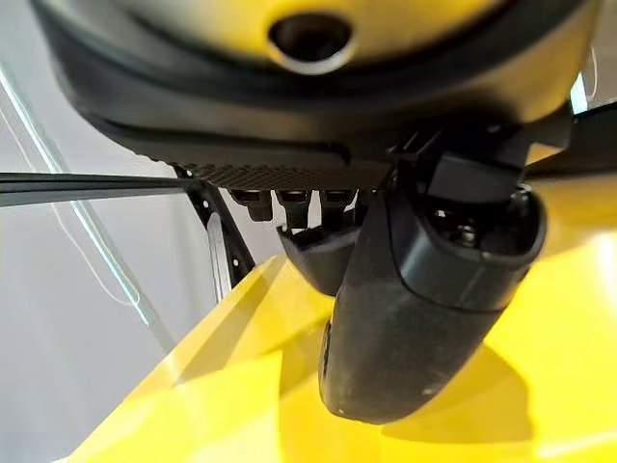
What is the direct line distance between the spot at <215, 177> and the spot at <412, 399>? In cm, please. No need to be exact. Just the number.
8
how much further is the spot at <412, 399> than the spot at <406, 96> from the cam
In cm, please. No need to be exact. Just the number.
3
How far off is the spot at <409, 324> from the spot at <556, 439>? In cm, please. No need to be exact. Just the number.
7
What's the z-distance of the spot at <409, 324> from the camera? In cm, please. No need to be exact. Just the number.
6
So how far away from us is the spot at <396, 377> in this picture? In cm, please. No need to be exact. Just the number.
7
